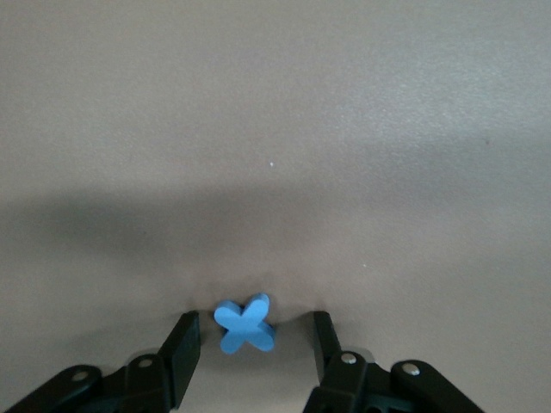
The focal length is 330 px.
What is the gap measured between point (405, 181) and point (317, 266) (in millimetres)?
54

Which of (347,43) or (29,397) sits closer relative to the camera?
(29,397)

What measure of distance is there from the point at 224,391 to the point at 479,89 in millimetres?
178

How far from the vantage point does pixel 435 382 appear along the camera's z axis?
3.91 inches

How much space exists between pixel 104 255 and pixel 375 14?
15.9 centimetres

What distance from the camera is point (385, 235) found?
14.8 cm

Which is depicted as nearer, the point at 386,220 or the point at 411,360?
the point at 411,360

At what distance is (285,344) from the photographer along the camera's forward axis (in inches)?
6.10

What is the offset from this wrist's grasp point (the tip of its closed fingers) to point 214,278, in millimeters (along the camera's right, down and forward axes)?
(-18, -28, -12)

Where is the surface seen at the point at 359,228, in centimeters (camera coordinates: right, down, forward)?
(3.6, 0.9, 14.8)

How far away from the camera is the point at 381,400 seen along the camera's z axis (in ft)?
0.334

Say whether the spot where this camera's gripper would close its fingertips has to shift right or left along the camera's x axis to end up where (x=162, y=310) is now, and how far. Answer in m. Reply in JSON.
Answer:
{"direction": "left", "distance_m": 0.043}

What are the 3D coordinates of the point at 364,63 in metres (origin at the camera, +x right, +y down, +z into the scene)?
(0.037, -0.061, 0.140)

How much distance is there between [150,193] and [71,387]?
7.8 centimetres

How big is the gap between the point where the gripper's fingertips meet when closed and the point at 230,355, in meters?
0.017

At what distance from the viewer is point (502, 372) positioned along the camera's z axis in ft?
0.504

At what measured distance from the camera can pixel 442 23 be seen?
137 millimetres

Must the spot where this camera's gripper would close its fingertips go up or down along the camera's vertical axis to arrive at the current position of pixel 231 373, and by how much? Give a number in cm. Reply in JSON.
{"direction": "down", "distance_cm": 1.9}

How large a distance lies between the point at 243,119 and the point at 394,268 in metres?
0.094

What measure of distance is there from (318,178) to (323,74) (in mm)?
44

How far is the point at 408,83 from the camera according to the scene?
14.0 centimetres

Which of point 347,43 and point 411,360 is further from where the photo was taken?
point 347,43

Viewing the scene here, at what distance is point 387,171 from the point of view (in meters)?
0.144

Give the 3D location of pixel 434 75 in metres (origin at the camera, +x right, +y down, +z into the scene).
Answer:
(0.066, -0.056, 0.139)

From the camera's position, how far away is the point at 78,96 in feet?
0.475
